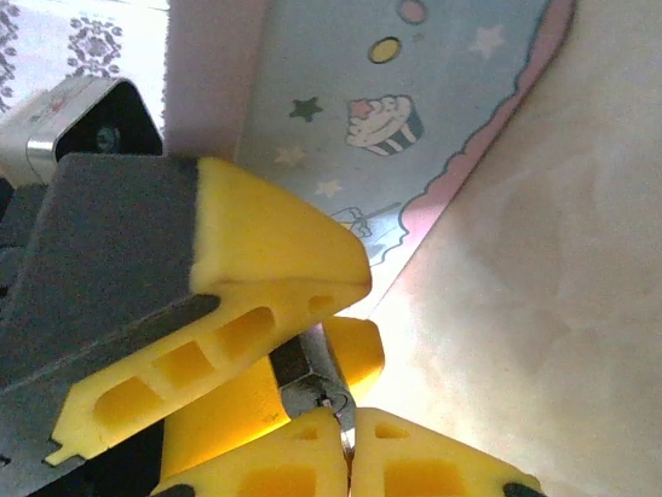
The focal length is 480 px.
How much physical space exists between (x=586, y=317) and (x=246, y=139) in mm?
75

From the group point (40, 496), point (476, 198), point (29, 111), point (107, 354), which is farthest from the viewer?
point (29, 111)

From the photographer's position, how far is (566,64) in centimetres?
9.5

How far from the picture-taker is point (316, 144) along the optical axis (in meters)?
0.103

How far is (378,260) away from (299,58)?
0.074 m

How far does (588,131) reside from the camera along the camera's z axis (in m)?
0.089

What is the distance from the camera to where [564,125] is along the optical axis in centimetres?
9.5

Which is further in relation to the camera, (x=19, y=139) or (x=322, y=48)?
(x=19, y=139)

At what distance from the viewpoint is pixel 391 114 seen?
0.101 m

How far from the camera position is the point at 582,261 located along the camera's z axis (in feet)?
0.290

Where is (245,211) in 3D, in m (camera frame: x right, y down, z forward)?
(-0.016, -0.007, 0.089)

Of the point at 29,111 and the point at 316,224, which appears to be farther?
the point at 29,111

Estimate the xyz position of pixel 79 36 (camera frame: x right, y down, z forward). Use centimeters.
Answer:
(-37.4, -31.5, 71.4)

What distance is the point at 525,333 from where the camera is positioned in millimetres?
102

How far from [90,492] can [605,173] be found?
0.126 m

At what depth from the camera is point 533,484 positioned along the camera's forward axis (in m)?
0.063

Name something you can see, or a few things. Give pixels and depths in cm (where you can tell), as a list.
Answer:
- padlock (304, 368): 9.1 cm
- light-blue cartoon tin (414, 80): 9.6 cm
- key (343, 404)
